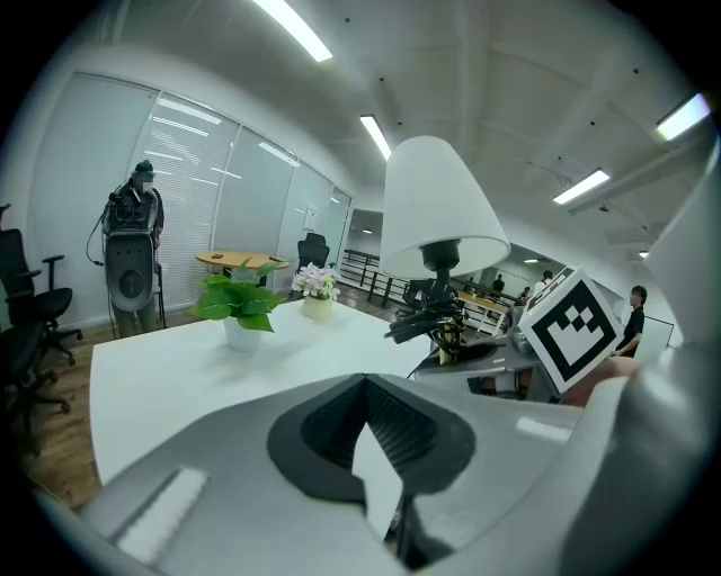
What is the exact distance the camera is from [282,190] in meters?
2.249

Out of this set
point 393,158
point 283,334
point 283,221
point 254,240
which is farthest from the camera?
point 283,221

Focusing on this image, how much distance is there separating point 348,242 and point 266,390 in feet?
15.443

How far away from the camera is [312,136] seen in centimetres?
225.2

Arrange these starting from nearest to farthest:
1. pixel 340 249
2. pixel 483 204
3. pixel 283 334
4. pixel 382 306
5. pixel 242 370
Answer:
pixel 483 204 → pixel 242 370 → pixel 283 334 → pixel 382 306 → pixel 340 249

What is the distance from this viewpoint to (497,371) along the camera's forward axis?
111 mm

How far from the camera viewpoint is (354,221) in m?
4.527

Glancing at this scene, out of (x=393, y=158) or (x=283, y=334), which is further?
(x=283, y=334)

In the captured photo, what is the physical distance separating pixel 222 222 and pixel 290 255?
4.233ft

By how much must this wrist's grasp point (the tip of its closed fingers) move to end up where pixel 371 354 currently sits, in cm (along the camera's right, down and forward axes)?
(1.9, 13.3, 36.3)

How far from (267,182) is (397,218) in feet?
8.825

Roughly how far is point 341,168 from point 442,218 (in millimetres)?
4043

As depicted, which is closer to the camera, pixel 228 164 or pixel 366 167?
pixel 228 164

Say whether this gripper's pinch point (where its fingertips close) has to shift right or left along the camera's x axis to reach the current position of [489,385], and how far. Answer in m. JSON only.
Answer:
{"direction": "right", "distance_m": 0.105}

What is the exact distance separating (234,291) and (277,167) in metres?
2.671

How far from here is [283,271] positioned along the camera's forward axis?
2816 mm

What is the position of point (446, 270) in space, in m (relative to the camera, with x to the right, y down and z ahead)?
(0.104, -0.025, 0.195)

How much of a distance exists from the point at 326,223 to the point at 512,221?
4.013 metres

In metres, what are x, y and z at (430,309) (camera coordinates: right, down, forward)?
(0.083, 0.023, 0.195)

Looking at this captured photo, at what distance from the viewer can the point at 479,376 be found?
121 millimetres

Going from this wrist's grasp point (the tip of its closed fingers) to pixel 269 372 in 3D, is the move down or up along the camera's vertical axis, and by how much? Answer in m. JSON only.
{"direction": "down", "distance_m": 0.116}

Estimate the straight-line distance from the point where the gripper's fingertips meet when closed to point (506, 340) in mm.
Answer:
146

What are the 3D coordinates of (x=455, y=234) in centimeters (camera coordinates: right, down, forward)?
(8.3, -5.0, 13.6)

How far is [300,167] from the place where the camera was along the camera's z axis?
92.38 inches

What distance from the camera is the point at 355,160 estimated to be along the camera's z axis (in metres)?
3.440

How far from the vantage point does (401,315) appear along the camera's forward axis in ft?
10.093

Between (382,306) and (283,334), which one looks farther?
(382,306)
